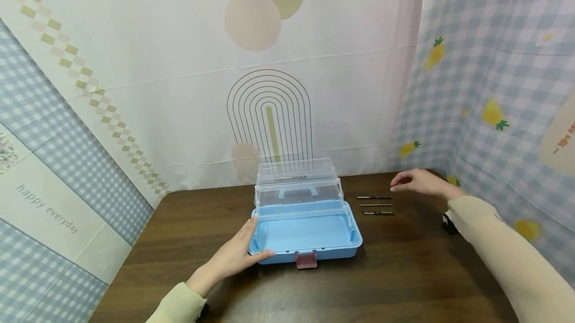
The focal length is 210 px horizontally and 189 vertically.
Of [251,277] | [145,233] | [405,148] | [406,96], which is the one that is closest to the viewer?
[251,277]

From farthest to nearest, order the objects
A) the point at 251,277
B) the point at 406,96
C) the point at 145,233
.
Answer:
the point at 145,233
the point at 406,96
the point at 251,277

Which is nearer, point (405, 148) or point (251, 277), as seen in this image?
point (251, 277)

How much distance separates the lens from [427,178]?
1.676ft

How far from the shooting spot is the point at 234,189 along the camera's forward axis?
795 millimetres

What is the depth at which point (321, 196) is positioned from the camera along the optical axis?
72.1 centimetres

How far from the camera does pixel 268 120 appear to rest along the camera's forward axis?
25.64 inches

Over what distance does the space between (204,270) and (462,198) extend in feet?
1.753

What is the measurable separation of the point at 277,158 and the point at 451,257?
54.5 centimetres

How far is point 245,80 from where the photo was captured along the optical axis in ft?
1.890

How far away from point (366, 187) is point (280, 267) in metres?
0.403

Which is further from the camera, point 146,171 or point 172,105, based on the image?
point 146,171

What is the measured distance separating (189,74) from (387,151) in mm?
653

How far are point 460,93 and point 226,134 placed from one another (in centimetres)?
69.3

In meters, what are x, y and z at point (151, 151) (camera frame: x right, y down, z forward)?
(-0.424, -0.037, 0.677)

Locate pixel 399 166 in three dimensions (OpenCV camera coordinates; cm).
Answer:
(40.7, 2.0, 76.8)

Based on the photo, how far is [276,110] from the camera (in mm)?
636

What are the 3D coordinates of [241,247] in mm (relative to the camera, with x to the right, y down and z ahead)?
(-100, 214, 484)

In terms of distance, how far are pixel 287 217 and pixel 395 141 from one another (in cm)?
44.1

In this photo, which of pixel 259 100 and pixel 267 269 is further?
pixel 259 100

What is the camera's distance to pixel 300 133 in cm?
68.5

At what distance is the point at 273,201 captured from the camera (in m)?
0.712

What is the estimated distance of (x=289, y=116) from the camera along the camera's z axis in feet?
2.126
